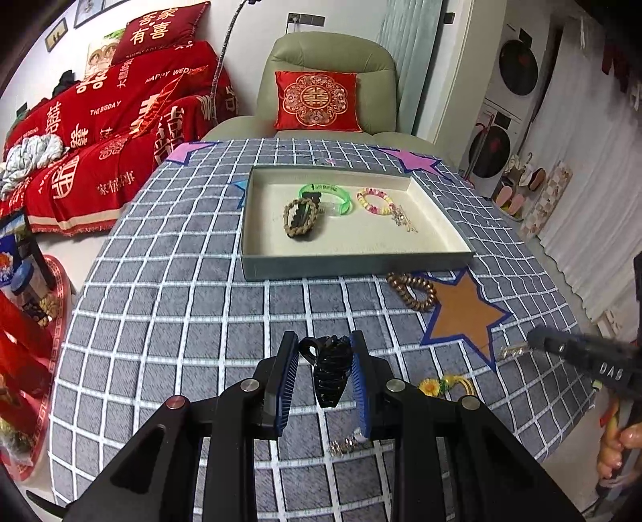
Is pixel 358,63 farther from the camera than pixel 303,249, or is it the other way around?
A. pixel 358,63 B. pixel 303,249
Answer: A.
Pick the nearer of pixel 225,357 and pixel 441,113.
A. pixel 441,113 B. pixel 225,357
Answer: B.
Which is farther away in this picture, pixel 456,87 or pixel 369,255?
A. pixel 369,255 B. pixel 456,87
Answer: B.
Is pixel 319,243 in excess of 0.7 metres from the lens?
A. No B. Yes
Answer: A.
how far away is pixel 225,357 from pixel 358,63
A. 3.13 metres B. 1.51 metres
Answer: B.
